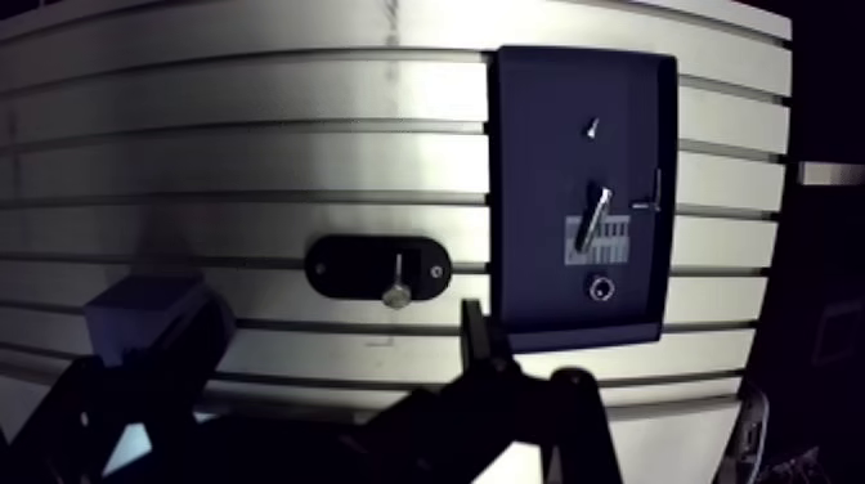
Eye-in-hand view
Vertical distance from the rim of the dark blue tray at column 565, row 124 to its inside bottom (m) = 0.024m
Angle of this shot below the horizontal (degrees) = 75 degrees
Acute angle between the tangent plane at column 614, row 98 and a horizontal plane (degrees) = 1 degree
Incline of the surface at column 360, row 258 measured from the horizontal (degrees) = 20 degrees
